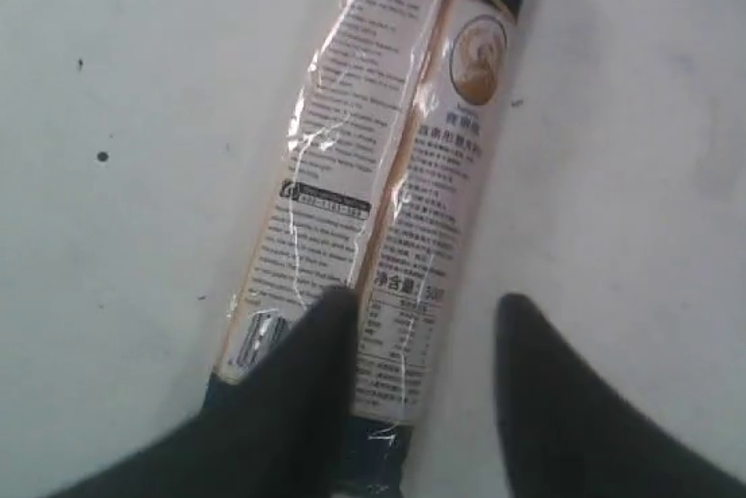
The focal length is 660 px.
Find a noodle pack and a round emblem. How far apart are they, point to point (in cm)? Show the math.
Noodle pack: pixel (391, 178), depth ≈ 29.6 cm
Round emblem: pixel (475, 54), depth ≈ 31.8 cm
Offset across the image ≈ 7.1 cm
Depth offset = 31.8 - 29.6 = 2.2 cm
Distance = sqrt(offset across the image^2 + depth offset^2) = sqrt(7.1^2 + 2.2^2) = 7.4 cm
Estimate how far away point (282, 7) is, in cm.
32.8
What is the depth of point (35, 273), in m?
0.279
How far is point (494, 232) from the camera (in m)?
0.336
